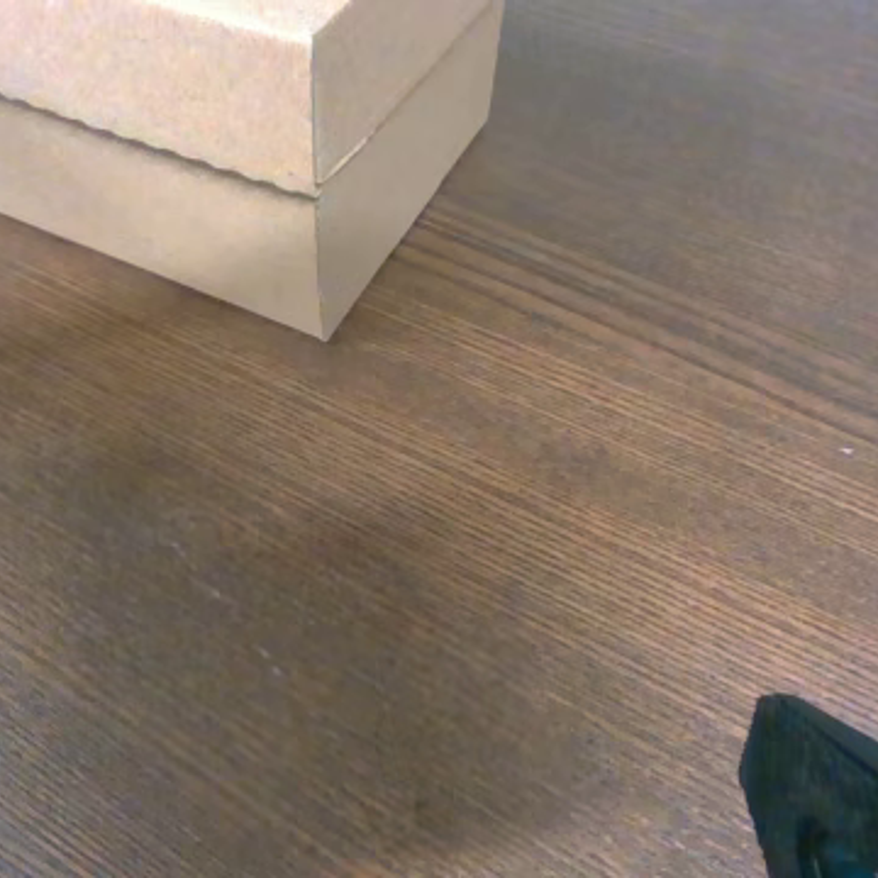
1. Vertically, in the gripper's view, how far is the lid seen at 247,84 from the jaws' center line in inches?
Offset is 2.7 in up.
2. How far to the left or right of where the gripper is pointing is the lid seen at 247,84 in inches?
1.1 in left to line up with the lid seen at 247,84.
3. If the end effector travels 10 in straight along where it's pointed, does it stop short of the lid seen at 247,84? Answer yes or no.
no
